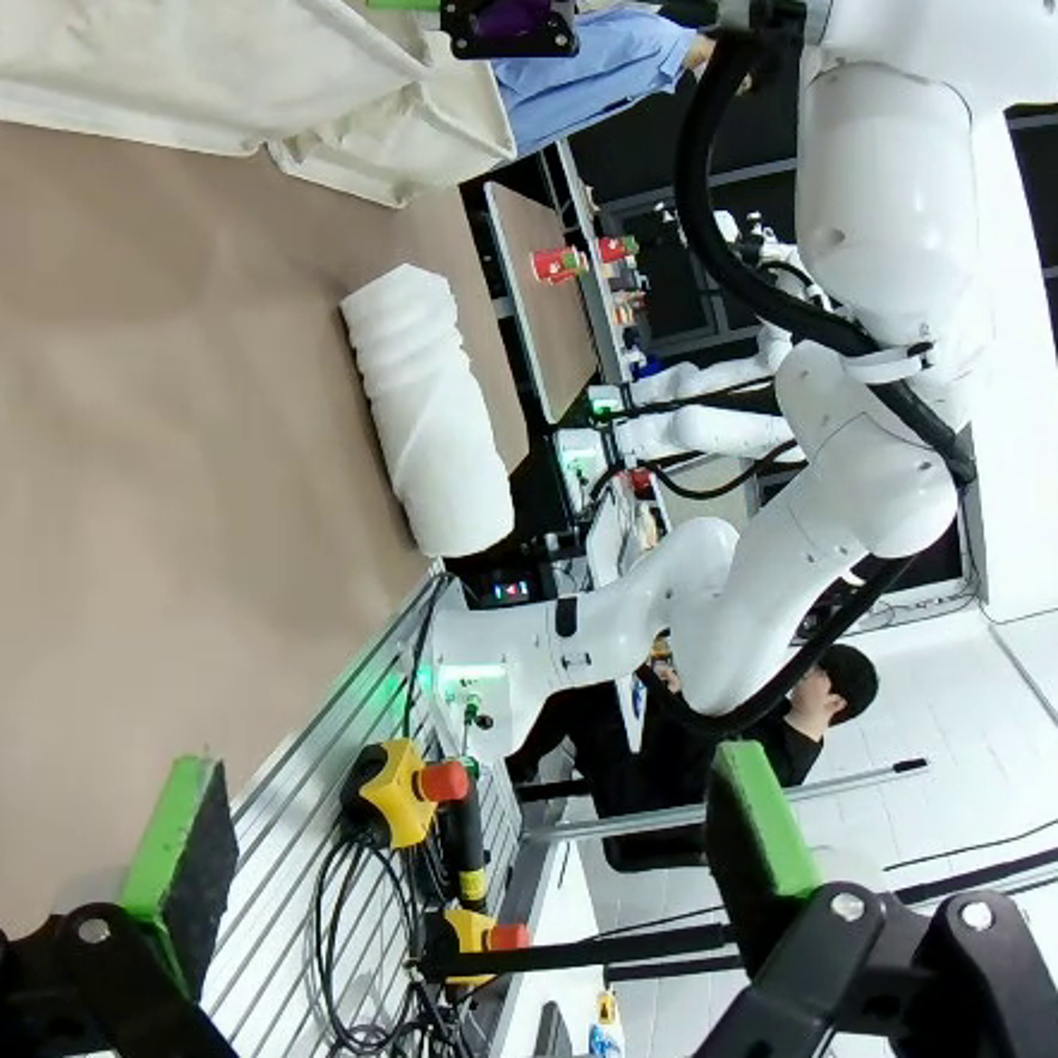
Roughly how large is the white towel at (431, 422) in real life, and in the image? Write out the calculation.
Real size ~ 20.7 cm
Edges: (385, 275), (472, 551)
Size in the image = sqrt((472 - 385)**2 + (551 - 275)**2) = 289 px
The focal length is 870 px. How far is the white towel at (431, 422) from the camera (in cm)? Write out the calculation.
Distance = focal length * real size / size in the image = 870 * 20.7 / 289 = 62.3 cm
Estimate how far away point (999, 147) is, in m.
3.48
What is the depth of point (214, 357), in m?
0.45
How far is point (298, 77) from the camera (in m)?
0.39
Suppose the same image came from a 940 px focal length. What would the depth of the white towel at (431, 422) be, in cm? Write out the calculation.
Distance = focal length * real size / size in the image = 940 * 20.7 / 289 = 67.3 cm
